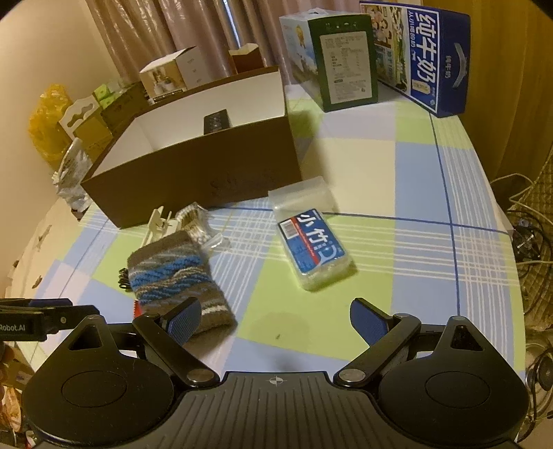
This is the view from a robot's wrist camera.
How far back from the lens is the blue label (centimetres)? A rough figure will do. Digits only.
27
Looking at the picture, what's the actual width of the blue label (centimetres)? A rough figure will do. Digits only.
5
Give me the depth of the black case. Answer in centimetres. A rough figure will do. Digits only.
39
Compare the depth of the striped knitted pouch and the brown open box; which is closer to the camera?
striped knitted pouch
